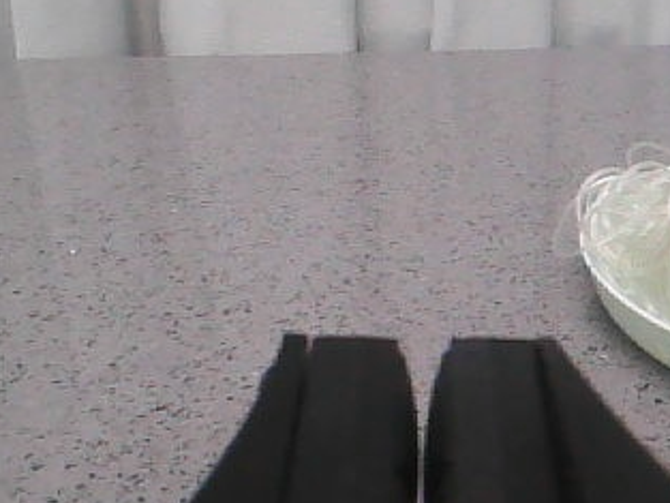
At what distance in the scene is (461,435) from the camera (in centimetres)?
9.9

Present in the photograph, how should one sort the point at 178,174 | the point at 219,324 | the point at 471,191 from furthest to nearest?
the point at 178,174 > the point at 471,191 > the point at 219,324

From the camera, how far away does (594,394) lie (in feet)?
0.332

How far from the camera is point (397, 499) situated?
89mm

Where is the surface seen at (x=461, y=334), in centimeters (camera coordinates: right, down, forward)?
(4.0, 2.7, 33.7)

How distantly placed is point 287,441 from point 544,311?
264mm

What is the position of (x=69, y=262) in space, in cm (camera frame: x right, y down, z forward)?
(-9.9, 0.3, 40.8)

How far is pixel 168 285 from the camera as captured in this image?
0.383 m

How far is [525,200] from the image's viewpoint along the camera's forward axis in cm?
44.3

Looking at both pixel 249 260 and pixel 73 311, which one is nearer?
pixel 73 311

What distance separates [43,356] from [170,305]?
46 millimetres

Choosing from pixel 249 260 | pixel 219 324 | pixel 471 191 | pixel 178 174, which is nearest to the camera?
pixel 219 324

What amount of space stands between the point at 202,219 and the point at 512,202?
13.0cm

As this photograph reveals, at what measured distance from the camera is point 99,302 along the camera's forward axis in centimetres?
37.3

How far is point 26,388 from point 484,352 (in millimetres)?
238

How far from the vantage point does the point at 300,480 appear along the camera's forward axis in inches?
3.58

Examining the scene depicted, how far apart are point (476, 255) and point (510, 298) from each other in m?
0.038

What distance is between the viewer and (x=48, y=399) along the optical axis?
1.040 feet

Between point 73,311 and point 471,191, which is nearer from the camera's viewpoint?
point 73,311

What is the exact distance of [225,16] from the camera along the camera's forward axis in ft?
2.320

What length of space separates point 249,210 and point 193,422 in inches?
6.32

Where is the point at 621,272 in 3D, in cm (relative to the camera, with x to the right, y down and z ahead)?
(9.0, 0.7, 32.5)

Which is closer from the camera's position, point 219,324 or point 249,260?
point 219,324
